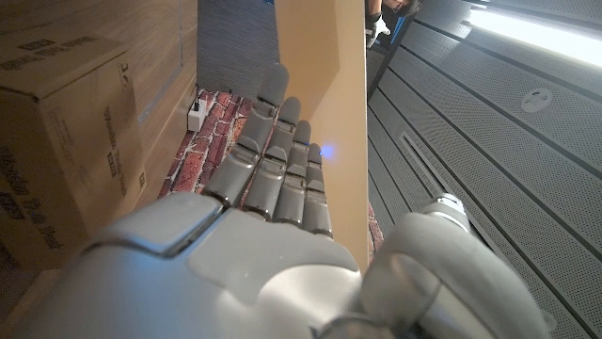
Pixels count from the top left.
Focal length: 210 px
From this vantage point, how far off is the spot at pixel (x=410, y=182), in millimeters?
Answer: I'd estimate 1469 mm.
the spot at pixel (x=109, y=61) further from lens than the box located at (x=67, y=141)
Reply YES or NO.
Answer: YES.
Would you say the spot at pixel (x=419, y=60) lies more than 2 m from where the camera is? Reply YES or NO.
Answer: NO.
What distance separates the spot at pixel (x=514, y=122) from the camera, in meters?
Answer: The spot at pixel (x=514, y=122) sits about 0.962 m away.
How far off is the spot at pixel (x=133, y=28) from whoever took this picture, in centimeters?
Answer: Depth: 37.4 cm.
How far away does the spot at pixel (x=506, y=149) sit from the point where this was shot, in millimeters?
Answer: Roughly 977 mm from the viewpoint.
